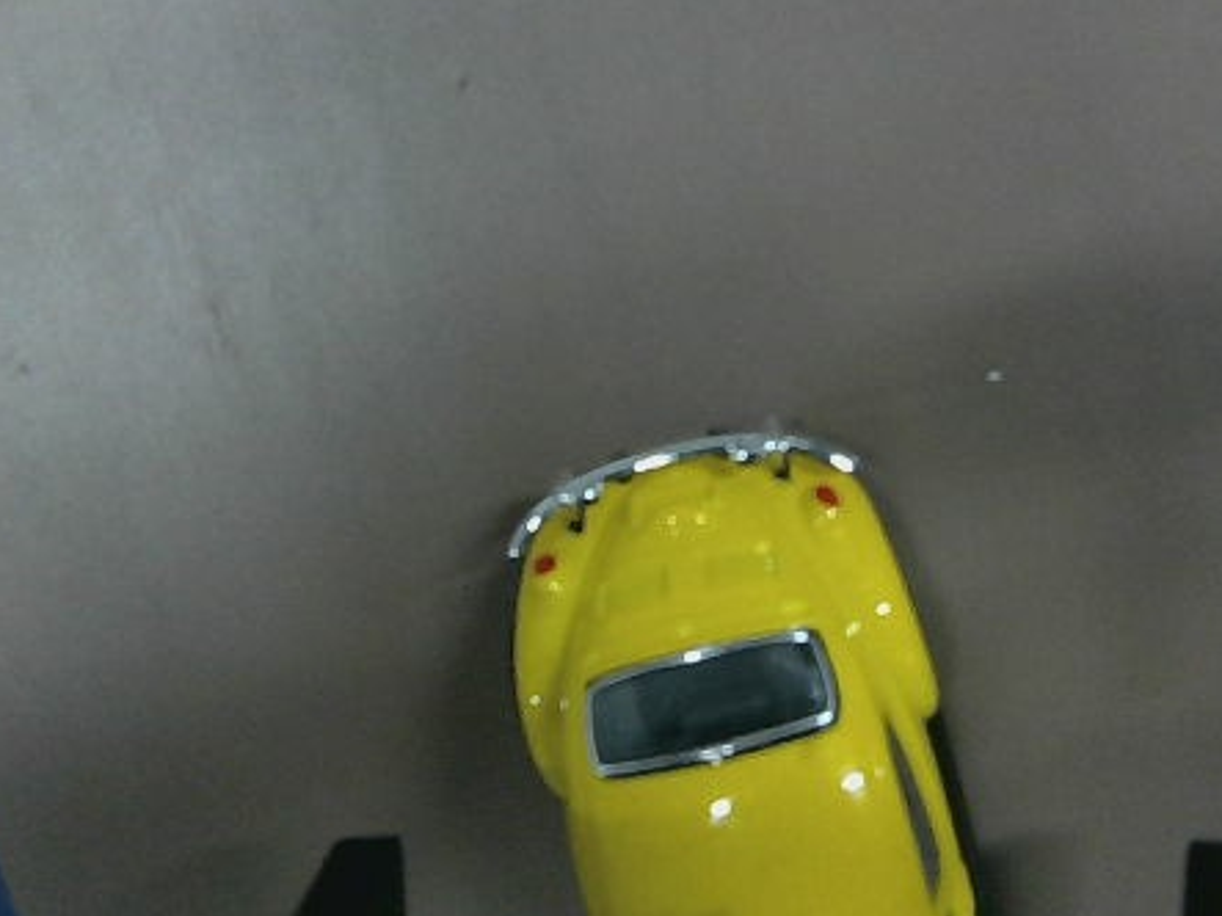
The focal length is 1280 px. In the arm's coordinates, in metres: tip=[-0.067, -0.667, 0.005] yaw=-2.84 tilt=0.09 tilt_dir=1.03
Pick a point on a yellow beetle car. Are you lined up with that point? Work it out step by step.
Yellow beetle car: pixel (726, 691)
Spot straight below the gripper: (781, 871)
Offset right in the image ≈ -0.006 m
Offset up in the image ≈ 0.033 m
Image right, in the arm's axes = (cos(yaw), sin(yaw)) = (cos(-2.84), sin(-2.84)) = (-0.955, -0.297)
Image up, in the arm's axes = (-sin(yaw), cos(yaw)) = (0.297, -0.955)
Move = offset right × image right + offset up × image up = -0.006 × (-0.955, -0.297) + 0.033 × (0.297, -0.955) = (0.016, -0.030) m
Target = tip + move = (-0.067, -0.667) + (0.016, -0.030) = (-0.051, -0.697) m
Distance to move = √(0.016² + (-0.030)²) = 0.034 m
Lined up (within 0.02 m)? 0.034 ≥ 0.02, so no
